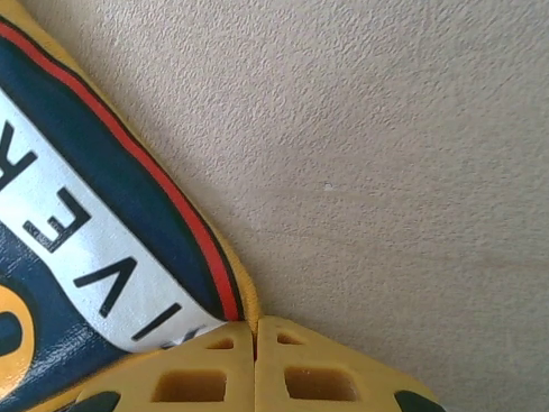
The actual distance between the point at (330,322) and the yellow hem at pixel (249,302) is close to 0.017 metres.
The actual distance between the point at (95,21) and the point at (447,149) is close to 0.071 metres.
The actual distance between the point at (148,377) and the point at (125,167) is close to 0.039 metres.
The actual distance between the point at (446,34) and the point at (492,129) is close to 0.016 metres.
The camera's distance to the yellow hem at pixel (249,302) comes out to 0.089 metres.
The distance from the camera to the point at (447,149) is 0.071 metres.
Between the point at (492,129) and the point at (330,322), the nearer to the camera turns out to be the point at (492,129).
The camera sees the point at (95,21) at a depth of 0.086 metres.
